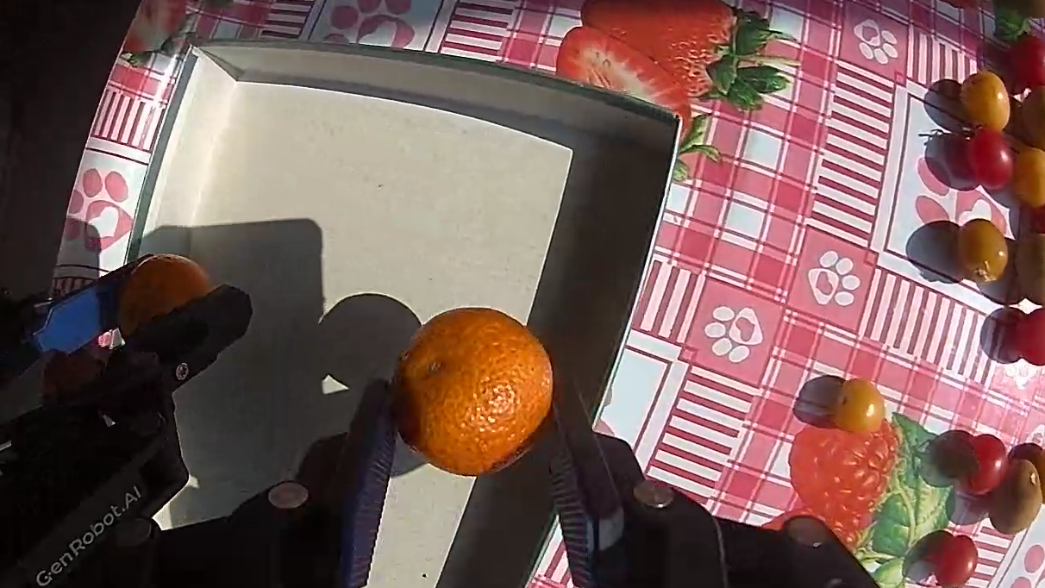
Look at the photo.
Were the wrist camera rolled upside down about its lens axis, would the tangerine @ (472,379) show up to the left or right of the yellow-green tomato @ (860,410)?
Right
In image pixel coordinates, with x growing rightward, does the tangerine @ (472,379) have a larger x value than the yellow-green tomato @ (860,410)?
No
